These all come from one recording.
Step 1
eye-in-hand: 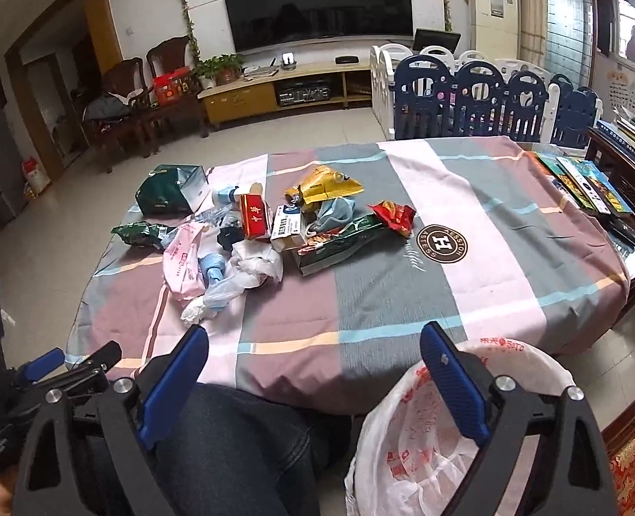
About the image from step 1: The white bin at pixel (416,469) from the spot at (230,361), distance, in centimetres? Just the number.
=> 33.7
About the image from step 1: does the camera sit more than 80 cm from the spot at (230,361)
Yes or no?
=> no
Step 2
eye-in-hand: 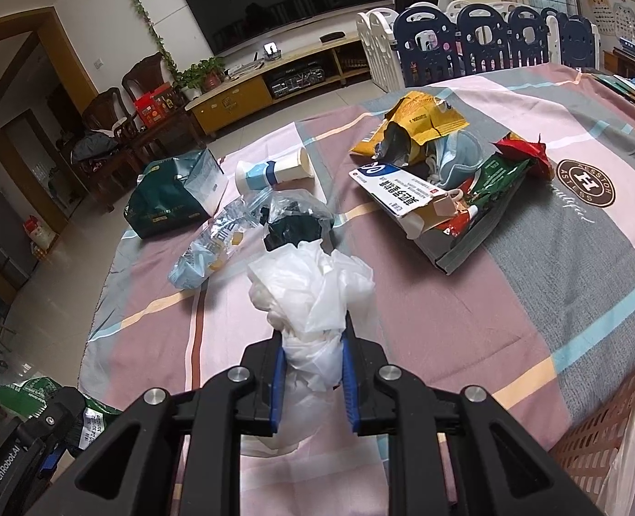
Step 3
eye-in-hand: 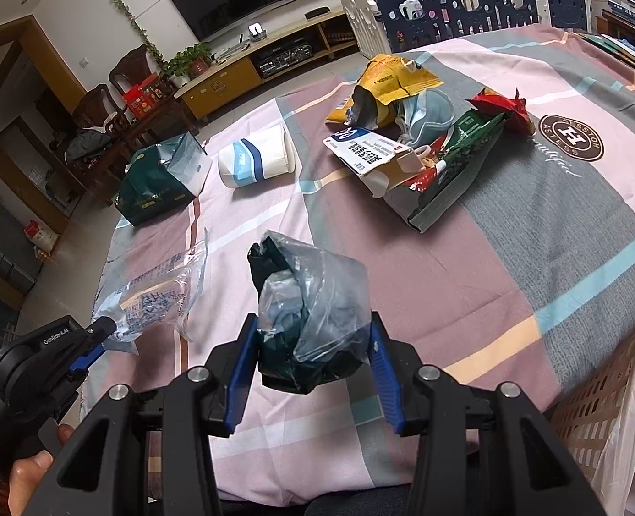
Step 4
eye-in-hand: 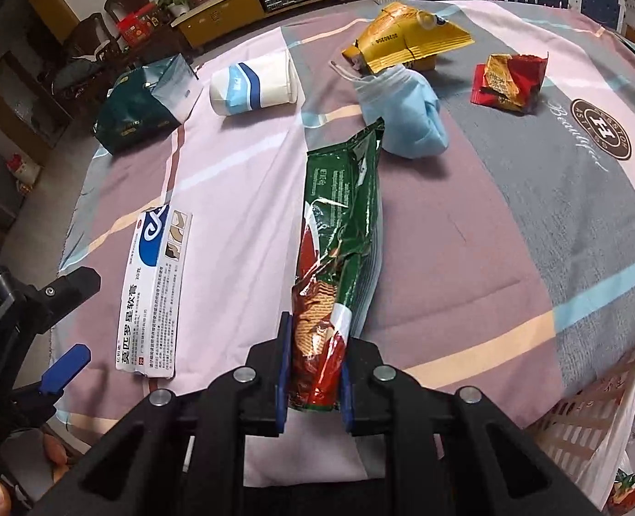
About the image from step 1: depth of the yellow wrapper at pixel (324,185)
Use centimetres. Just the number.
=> 41.8
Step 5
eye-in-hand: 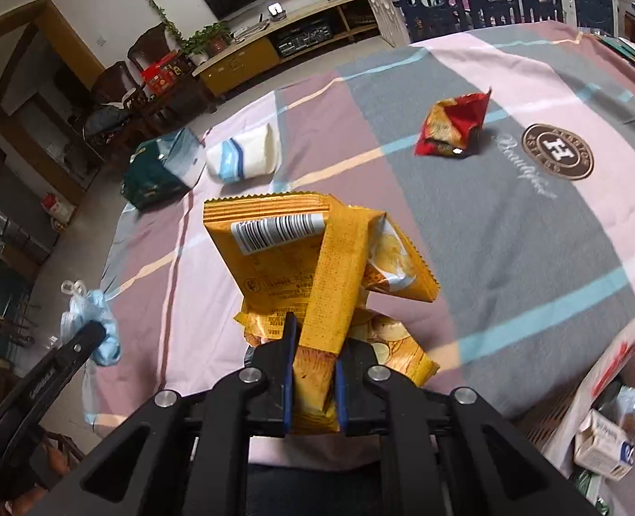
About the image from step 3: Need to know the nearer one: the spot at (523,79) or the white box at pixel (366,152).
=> white box at pixel (366,152)
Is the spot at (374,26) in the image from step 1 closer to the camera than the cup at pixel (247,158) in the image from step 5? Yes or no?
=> no
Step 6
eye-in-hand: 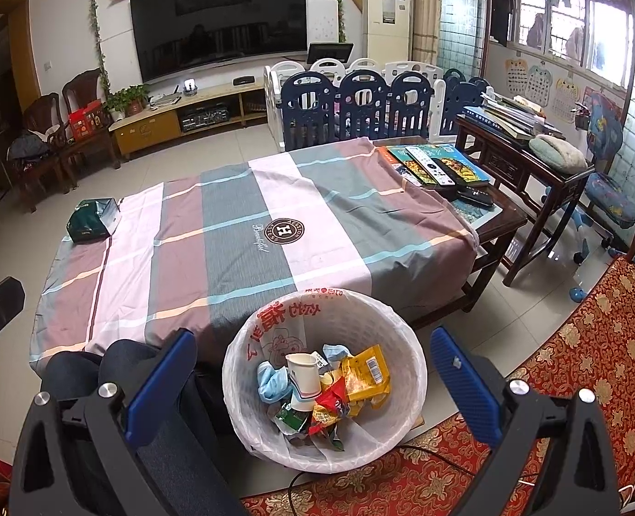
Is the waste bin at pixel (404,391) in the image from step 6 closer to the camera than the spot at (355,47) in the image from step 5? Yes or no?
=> yes
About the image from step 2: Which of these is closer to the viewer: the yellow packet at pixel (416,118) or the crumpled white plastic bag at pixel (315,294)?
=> crumpled white plastic bag
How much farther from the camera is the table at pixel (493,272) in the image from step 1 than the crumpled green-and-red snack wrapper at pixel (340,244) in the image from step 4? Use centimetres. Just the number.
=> 24.3
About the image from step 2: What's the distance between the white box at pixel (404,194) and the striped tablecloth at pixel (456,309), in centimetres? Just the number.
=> 9.1
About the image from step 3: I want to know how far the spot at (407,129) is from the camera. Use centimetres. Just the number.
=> 21.5
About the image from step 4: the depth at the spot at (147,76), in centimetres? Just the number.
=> 24.4
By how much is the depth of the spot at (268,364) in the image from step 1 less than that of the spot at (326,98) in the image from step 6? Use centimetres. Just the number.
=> 127.5
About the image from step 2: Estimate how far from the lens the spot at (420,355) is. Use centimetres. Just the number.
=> 16.9
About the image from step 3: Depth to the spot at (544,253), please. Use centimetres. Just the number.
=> 14.8
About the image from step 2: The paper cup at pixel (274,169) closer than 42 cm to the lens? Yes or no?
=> yes
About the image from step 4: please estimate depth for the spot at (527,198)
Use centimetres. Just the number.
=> 14.5
